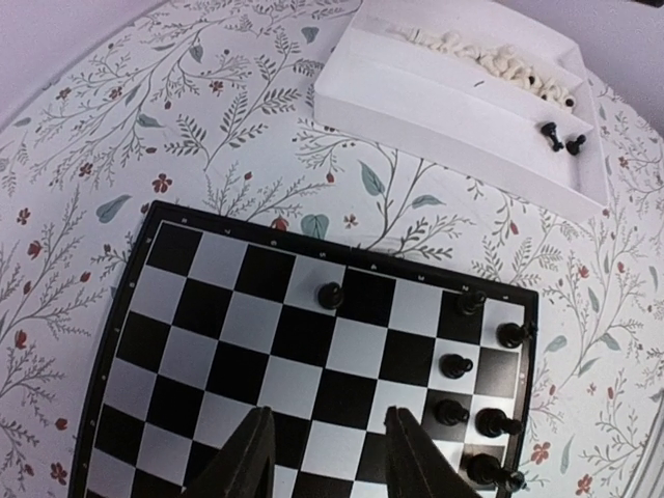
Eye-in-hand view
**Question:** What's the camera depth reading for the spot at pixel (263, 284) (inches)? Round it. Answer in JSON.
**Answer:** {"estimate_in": 8}

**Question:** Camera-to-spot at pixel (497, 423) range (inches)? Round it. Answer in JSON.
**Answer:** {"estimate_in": 7}

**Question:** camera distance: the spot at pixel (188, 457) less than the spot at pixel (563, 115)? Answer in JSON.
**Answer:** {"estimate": true}

